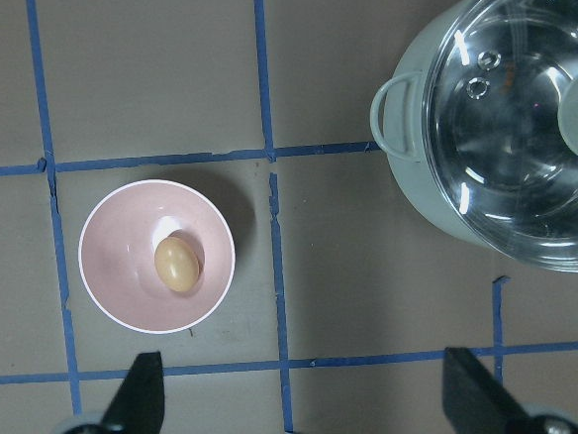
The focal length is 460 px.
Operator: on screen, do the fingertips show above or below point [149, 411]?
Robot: above
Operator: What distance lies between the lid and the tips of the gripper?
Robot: approximately 37.6 centimetres
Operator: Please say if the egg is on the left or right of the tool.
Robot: left
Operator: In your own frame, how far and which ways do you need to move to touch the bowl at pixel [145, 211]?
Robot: 13.9 centimetres left, 0.7 centimetres up and 33.4 centimetres forward
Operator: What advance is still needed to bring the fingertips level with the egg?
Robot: approximately 30.7 centimetres
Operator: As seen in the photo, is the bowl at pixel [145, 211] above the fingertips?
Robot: yes
